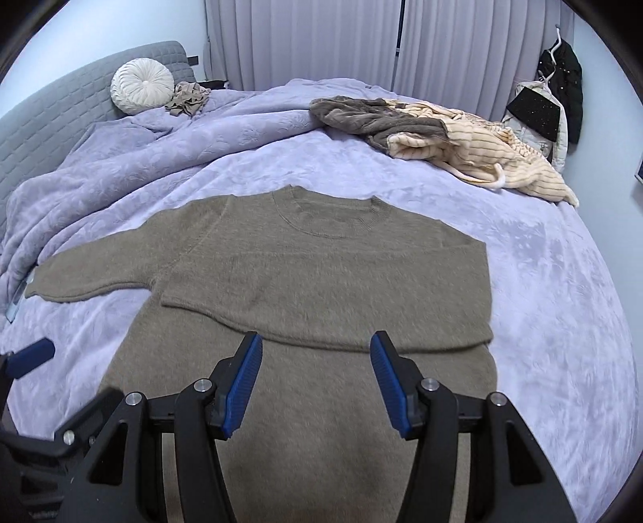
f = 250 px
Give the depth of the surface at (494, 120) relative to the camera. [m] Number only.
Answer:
1.140
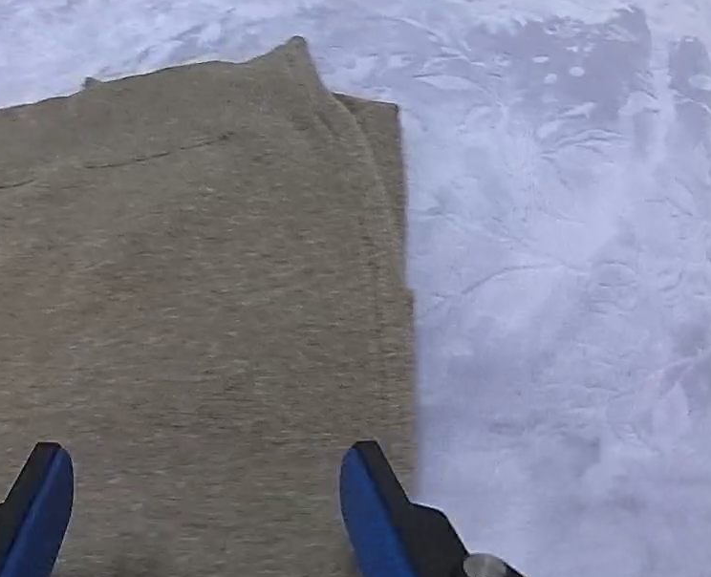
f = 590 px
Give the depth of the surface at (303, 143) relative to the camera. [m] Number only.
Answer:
0.273
